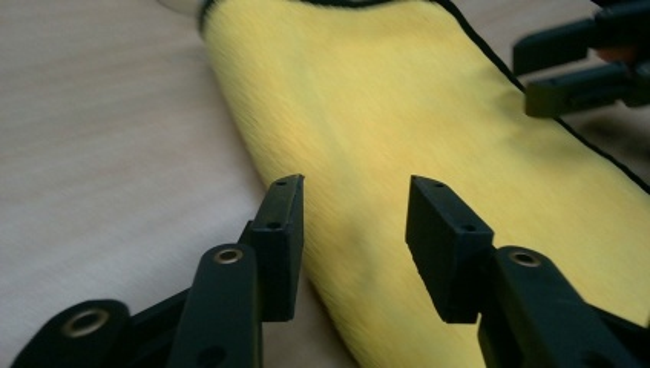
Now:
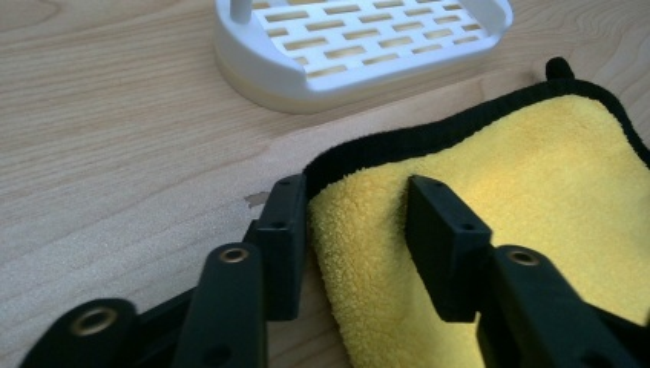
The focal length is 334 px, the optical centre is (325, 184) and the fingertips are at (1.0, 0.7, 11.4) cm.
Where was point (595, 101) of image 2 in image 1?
[435, 4]
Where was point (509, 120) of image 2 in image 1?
[368, 12]
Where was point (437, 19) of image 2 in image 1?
out of view
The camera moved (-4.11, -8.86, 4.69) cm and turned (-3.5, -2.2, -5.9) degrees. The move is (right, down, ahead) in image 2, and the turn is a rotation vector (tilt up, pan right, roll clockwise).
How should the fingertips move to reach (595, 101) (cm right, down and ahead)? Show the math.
In image 1: (435, 4)
Lens distortion: small
Corrected for the turn = (435, 4) rotated by (3.5, 2.2, 5.9) degrees = (474, -12)
Shift in x = 474 − 595 = -121 px
Pixels from centre = 474 − 325 = 149 px
Depth = (focal length × move right − pixels from centre × move ahead) / shift = (334 × (-4.11) − 149 × 4.69) / (-121) = (-1372.74 − 698.81) / (-121) = -2071.55 / (-121) = 17.1 cm
Right of the camera ≈ 14.0 cm
Down from the camera ≈ -4.3 cm
Offset = (right, down, depth) − fingertips = (14.0, -4.3, 17.1) − (1.0, 0.7, 11.4) = (13.0, -5.0, 5.7) cm
Would the fingertips close on that exact spot? no
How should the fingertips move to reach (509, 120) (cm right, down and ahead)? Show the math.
In image 1: (368, 12)
Lens distortion: small
Corrected for the turn = (368, 12) rotated by (3.5, 2.2, 5.9) degrees = (402, -10)
Shift in y = -10 − 120 = -130 px
Pixels from centre = -10 − 184 = -194 px
Depth = (focal length × move down − pixels from centre × move ahead) / shift = (334 × (-8.86) − (-194) × 4.69) / (-130) = (-2959.24 − (-909.86)) / (-130) = -2049.38 / (-130) = 15.8 cm
Right of the camera = (x − centre x) × depth / focal length = (509 − 325) × 15.8 / 334 = 8.7 cm
Down from the camera = (y − centre y) × depth / focal length = (120 − 184) × 15.8 / 334 = -3.0 cm
Offset = (right, down, depth) − fingertips = (8.7, -3.0, 15.8) − (1.0, 0.7, 11.4) = (7.7, -3.7, 4.4) cm
Would the fingertips close on that exact spot? no
